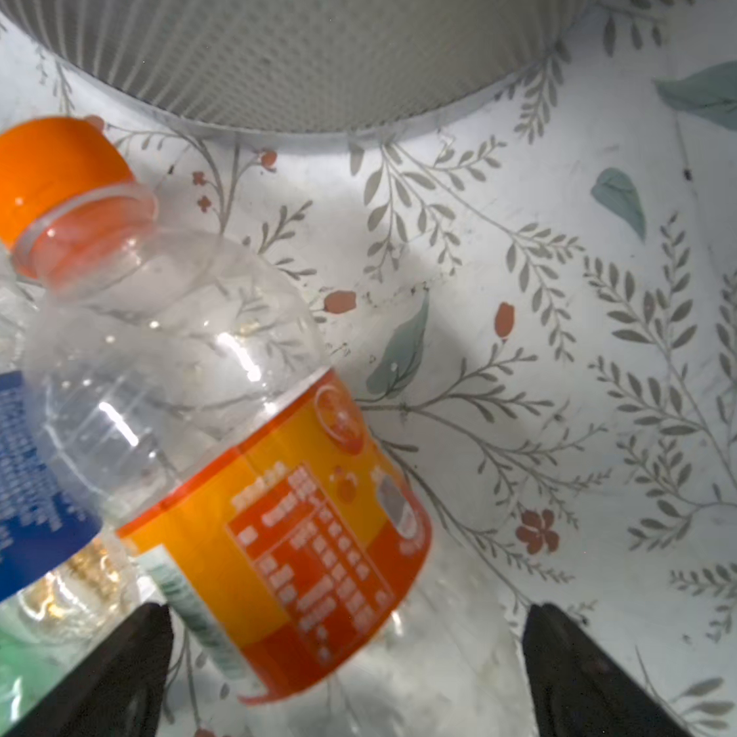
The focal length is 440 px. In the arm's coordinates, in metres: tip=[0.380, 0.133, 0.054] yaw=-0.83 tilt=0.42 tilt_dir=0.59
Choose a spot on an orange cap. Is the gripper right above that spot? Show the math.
Orange cap: at (50, 160)
Where the gripper would land: (355, 630)
Gap right in the image: about -0.065 m
Gap up in the image: about 0.093 m
Image right, in the arm's axes = (cos(yaw), sin(yaw)) = (cos(-0.83), sin(-0.83)) = (0.675, -0.738)
Image up, in the arm's axes = (-sin(yaw), cos(yaw)) = (0.738, 0.675)
Move = gap right * image right + gap up * image up = -0.065 * (0.675, -0.738) + 0.093 * (0.738, 0.675) = (0.025, 0.111) m
Goal = tip + move = (0.380, 0.133) + (0.025, 0.111) = (0.405, 0.244) m
Distance to move = sqrt(0.025^2 + 0.111^2) = 0.114 m
Lined up (within 0.02 m)? 0.114 >= 0.02, so no
